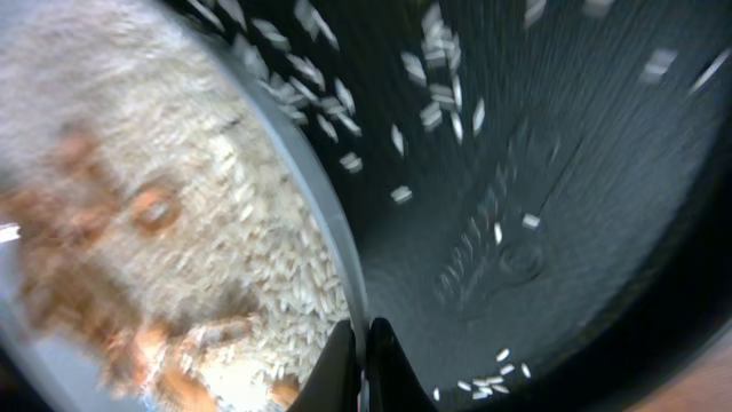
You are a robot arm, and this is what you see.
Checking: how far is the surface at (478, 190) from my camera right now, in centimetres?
Roughly 12.8 cm
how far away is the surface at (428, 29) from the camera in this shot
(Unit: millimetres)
Roughly 109 mm
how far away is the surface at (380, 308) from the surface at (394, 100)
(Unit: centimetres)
Roughly 8.3 cm
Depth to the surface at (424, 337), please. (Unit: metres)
Roughly 0.156 m
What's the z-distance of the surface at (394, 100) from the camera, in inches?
Roughly 4.7 in
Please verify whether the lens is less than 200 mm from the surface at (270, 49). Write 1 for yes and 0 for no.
1
